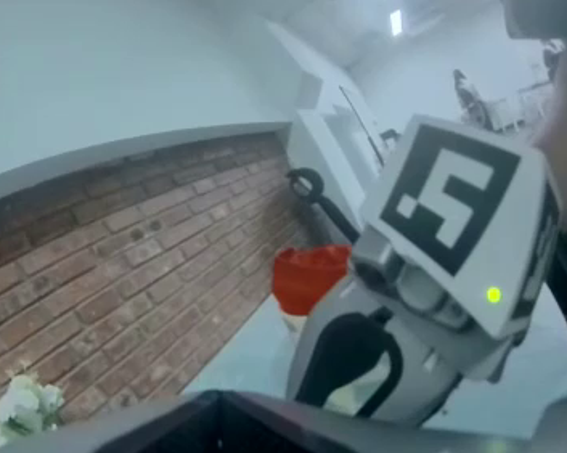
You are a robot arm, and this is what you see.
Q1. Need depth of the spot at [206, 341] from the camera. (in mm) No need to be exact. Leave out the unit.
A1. 640

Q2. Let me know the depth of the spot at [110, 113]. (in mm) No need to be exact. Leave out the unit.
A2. 507

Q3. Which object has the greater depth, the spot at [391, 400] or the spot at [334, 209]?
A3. spot at [334, 209]

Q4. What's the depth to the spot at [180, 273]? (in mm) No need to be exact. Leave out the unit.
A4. 655

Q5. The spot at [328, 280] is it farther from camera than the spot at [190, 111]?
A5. No.

